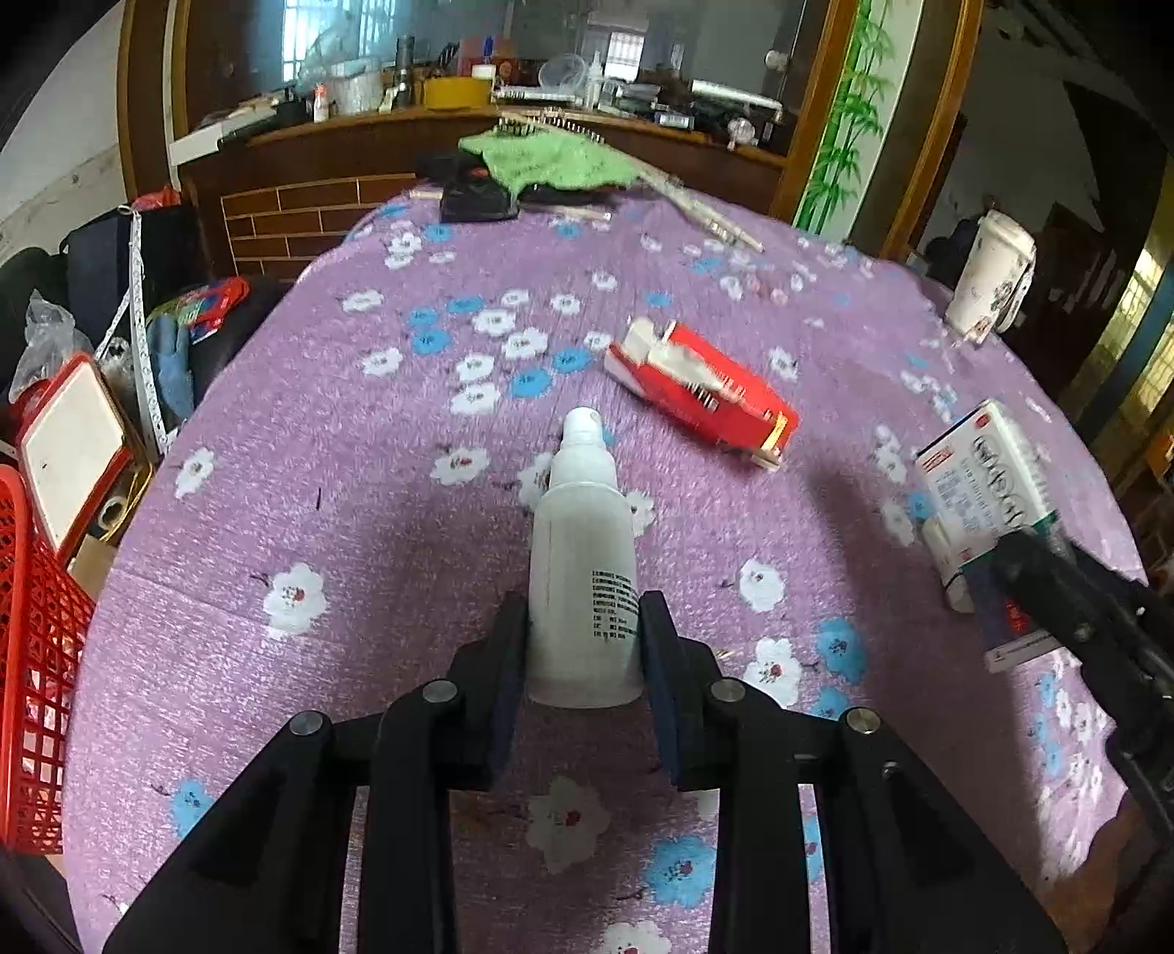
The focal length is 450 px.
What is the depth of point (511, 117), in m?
0.333
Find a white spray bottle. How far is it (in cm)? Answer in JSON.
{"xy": [584, 558], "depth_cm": 11.4}
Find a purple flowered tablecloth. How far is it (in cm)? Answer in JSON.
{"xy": [367, 514], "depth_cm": 14.6}
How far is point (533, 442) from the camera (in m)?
0.178
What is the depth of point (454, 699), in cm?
7.5
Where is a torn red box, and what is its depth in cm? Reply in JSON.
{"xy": [700, 396], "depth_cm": 16.4}
